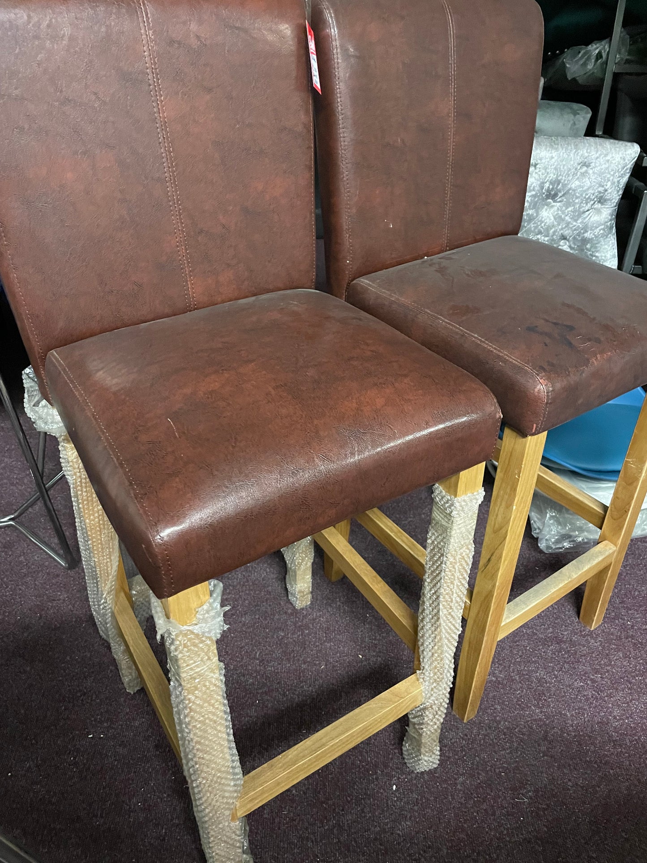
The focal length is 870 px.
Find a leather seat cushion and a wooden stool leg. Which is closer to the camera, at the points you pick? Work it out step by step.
Leather seat cushion: pixel (259, 428), depth ~ 89.3 cm
Wooden stool leg: pixel (441, 609), depth ~ 111.3 cm
Comparison: 89.3 < 111.3
Closer: leather seat cushion
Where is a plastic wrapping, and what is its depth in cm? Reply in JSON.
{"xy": [90, 535], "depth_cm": 116.9}
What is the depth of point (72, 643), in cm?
140.9
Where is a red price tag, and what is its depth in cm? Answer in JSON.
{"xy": [313, 58], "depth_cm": 107.9}
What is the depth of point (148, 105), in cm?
99.5
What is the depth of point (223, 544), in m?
0.848
